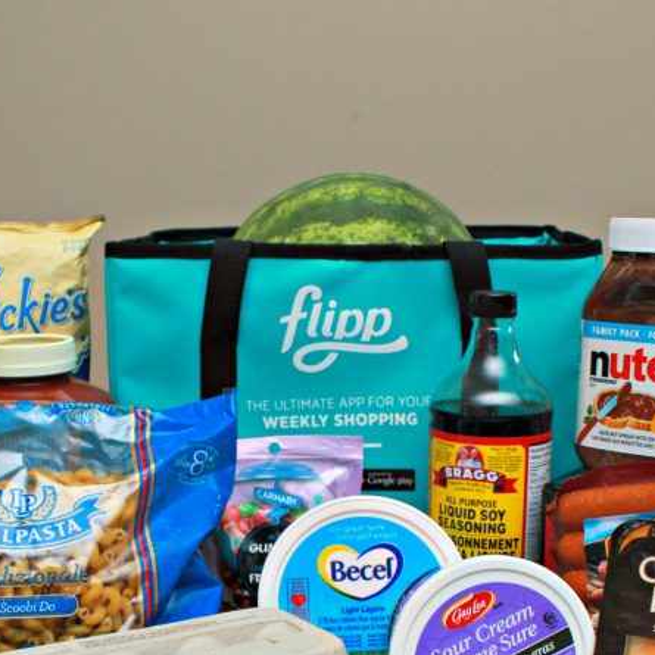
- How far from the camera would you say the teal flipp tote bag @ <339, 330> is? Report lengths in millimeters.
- Somewhere near 1310 millimeters.
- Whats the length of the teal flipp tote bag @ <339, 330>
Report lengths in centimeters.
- Around 31.2 centimeters, longest side.
